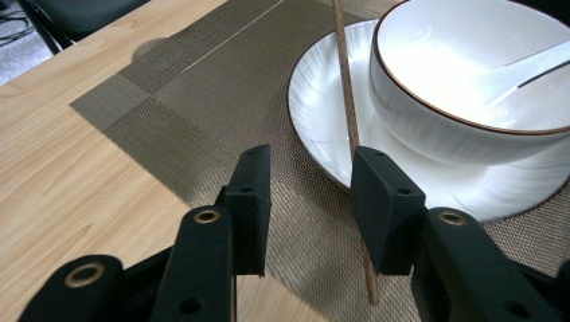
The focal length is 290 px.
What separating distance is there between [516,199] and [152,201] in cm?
22.1

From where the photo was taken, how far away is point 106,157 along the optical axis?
0.219 metres

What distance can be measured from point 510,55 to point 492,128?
9.3cm

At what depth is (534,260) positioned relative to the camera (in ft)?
0.546

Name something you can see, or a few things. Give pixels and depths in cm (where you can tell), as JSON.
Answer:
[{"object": "thin brown chopstick", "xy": [346, 101]}, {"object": "bowl", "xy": [469, 101], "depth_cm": 17.9}]

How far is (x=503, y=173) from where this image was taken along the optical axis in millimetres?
182

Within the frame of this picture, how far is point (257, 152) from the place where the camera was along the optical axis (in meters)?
0.103

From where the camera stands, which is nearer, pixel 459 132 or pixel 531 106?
pixel 459 132

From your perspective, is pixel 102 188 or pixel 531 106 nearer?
pixel 531 106

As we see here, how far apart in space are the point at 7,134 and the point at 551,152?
0.392 m

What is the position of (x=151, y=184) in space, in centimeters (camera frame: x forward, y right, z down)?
(20.4, -9.4, 1.6)

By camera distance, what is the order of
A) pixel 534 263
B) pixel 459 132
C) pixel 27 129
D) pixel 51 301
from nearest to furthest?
pixel 51 301 → pixel 459 132 → pixel 534 263 → pixel 27 129

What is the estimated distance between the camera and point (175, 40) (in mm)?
292

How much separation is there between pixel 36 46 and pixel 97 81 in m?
1.497

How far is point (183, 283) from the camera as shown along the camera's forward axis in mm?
53

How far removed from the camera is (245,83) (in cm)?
25.4

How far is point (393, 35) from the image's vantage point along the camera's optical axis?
180 millimetres

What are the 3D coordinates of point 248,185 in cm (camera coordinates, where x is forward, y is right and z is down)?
(8.0, -1.0, 0.7)
